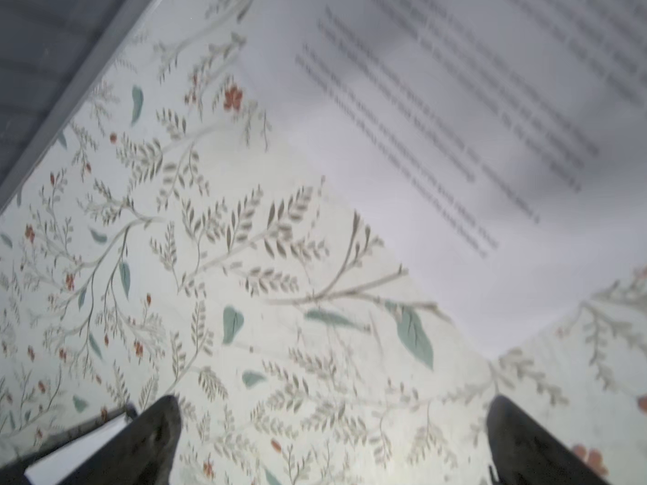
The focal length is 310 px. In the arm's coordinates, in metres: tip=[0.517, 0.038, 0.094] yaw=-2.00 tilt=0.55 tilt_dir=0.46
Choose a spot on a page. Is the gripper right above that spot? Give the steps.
Page: at (532, 117)
Going straight down, the gripper lands at: (397, 318)
Offset right in the picture ≈ 0.056 m
Offset up in the picture ≈ 0.093 m
Picture right, in the arm's axes = (cos(yaw), sin(yaw)) = (cos(-2.00), sin(-2.00)) = (-0.416, -0.909)
Picture up, in the arm's axes = (-sin(yaw), cos(yaw)) = (0.909, -0.416)
Move = offset right · picture right + offset up · picture up = 0.056 · (-0.416, -0.909) + 0.093 · (0.909, -0.416) = (0.061, -0.090) m
Goal = tip + move = (0.517, 0.038) + (0.061, -0.090) = (0.578, -0.052) m
Length of the move = √(0.061² + (-0.090)²) = 0.109 m
Lined up (within 0.02 m)? 0.109 ≥ 0.02, so no
